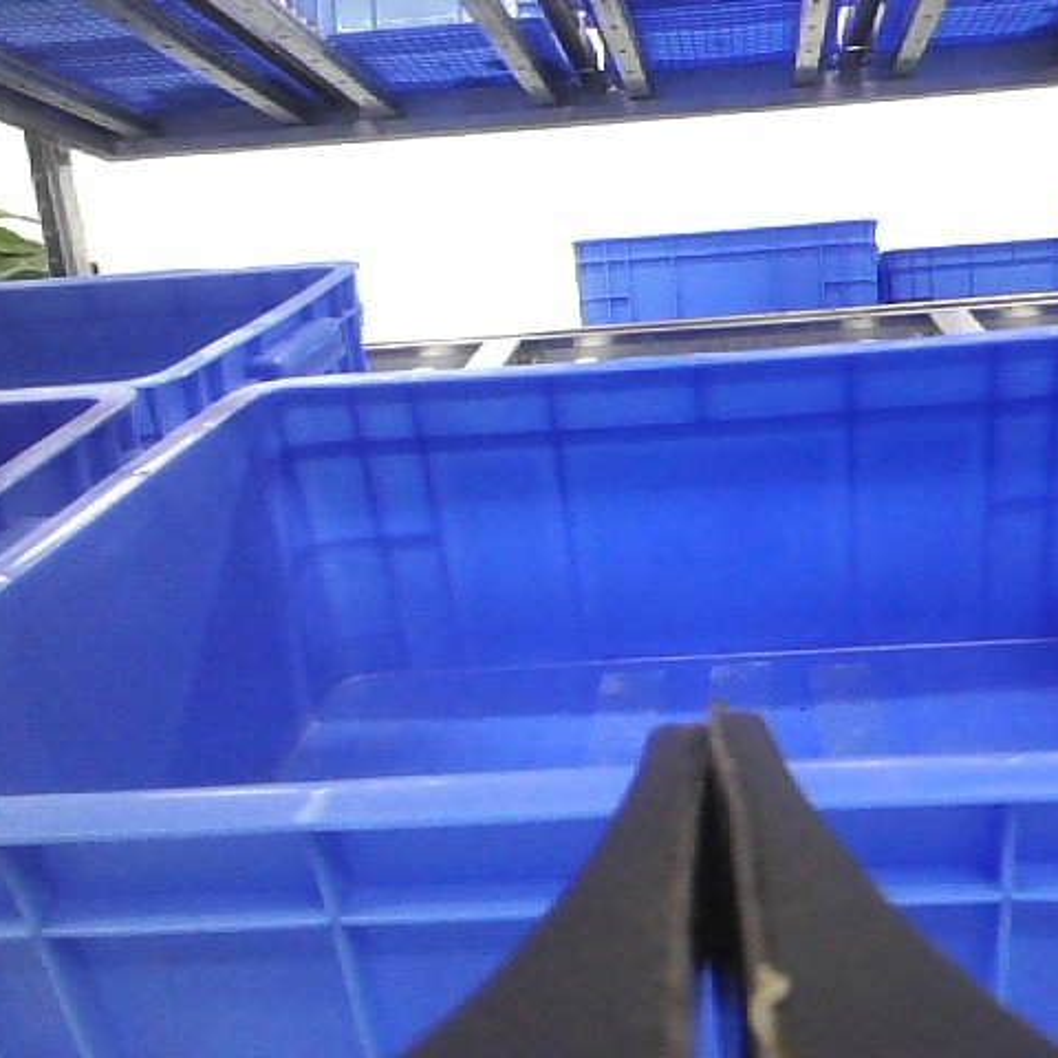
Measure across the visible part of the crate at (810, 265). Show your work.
Actual span ≈ 41.8 cm
Edges: (580, 284), (875, 261)
Span in the image = √((875 − 580)² + (284 − 261)²) = 296 px
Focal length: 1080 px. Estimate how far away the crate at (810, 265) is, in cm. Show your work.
Depth = focal length × actual span / span in the image = 1080 × 41.8 / 296 = 152.5 cm
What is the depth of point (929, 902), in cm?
22.0
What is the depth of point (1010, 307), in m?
1.172
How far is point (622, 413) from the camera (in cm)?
50.7
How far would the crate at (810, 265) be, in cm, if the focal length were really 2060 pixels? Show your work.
Depth = focal length × actual span / span in the image = 2060 × 41.8 / 296 = 290.9 cm
